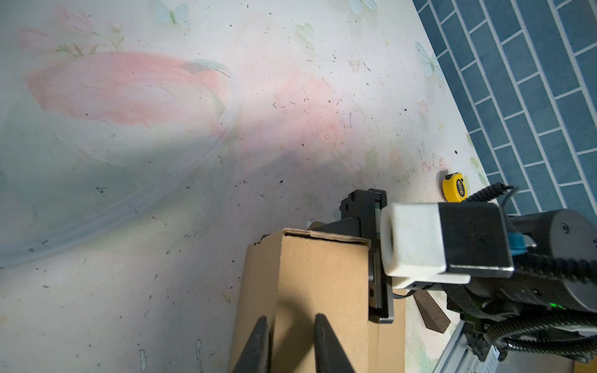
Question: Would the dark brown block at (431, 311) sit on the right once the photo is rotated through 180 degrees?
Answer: No.

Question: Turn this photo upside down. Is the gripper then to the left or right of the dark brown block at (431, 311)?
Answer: Right.

